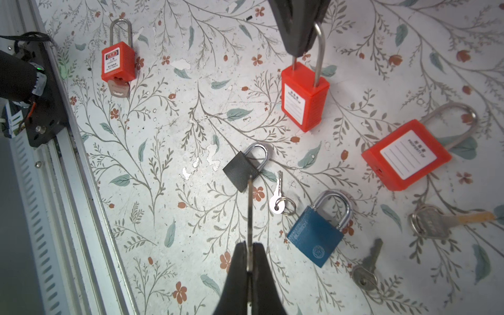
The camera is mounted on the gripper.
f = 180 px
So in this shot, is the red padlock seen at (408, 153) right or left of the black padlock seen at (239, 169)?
right
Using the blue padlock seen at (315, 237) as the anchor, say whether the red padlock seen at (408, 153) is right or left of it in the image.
right
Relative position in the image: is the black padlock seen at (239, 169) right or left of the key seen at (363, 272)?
left
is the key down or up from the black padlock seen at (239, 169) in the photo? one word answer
down
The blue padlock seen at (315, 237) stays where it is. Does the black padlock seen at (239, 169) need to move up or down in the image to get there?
down
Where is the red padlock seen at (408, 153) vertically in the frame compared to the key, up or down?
up
